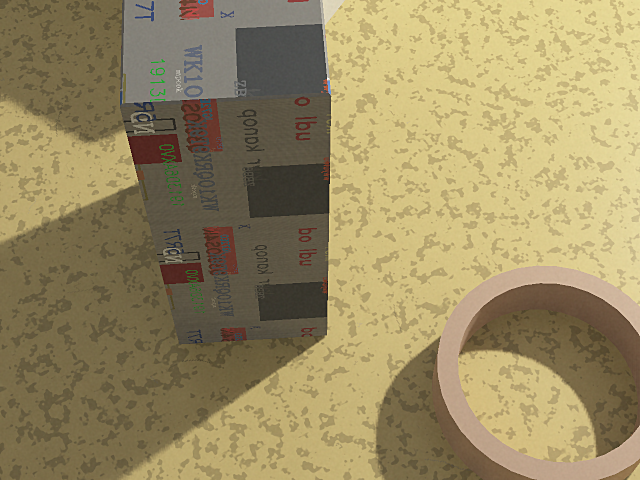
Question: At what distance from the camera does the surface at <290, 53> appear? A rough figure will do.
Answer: About 0.34m.

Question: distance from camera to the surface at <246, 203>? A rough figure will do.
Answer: About 0.38m.

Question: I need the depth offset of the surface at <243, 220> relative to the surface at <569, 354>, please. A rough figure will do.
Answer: About -0.08m.

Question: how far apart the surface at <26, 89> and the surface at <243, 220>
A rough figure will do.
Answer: About 0.20m.

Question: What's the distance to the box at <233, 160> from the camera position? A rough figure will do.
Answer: About 0.36m.

